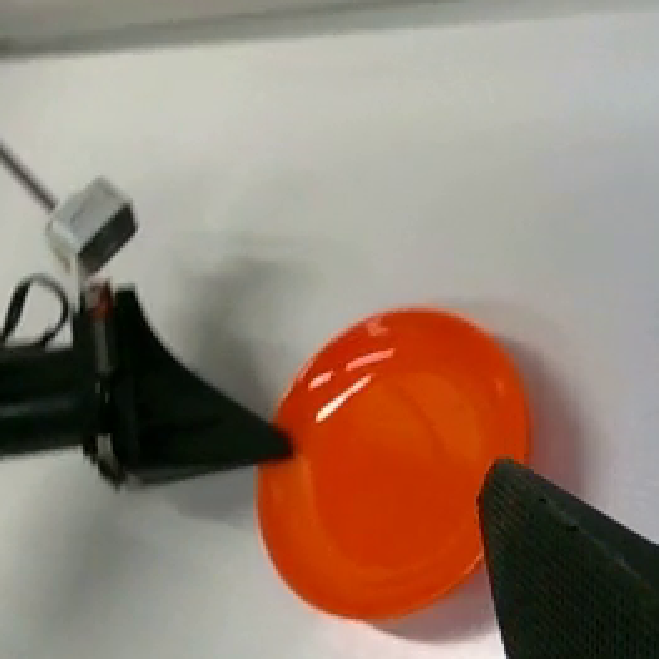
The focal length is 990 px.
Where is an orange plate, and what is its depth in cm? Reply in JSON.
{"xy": [399, 417], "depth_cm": 48.3}
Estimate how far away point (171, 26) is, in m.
0.743
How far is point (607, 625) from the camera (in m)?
0.097
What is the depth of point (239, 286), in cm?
59.6
